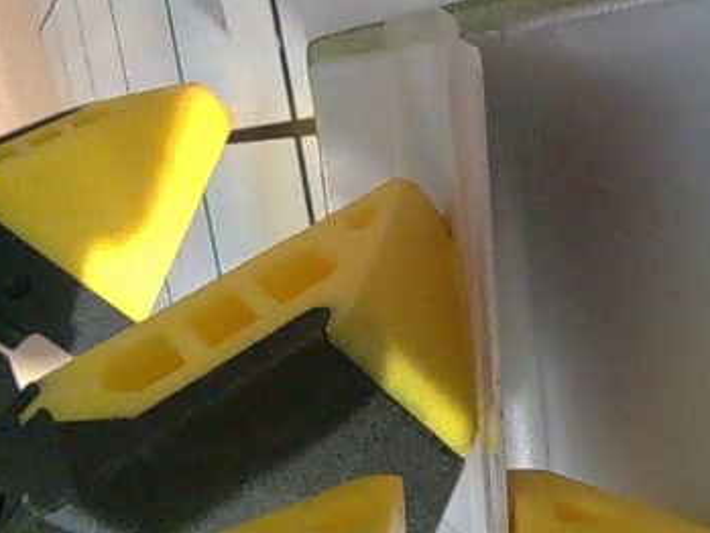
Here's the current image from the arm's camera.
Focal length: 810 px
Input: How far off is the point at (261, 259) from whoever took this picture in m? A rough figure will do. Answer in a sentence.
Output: The distance from the camera to the point at (261, 259) comes out to 0.12 metres.
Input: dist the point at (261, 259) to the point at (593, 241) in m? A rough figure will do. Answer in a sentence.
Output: The actual distance between the point at (261, 259) and the point at (593, 241) is close to 0.05 metres.
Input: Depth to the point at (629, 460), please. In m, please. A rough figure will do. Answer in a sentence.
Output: Relative to the camera, the point at (629, 460) sits at a depth of 0.11 metres.
